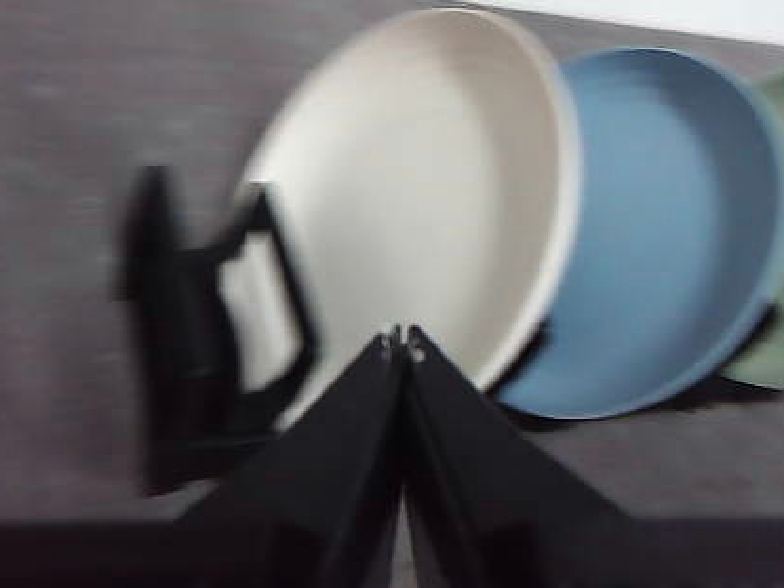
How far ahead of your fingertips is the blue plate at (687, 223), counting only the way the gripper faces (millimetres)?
288 mm.
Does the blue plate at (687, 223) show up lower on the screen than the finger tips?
No.
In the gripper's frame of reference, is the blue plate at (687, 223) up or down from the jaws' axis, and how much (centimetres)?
Down by 10.1 cm.
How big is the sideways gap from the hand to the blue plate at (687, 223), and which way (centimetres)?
Right by 14.5 cm.
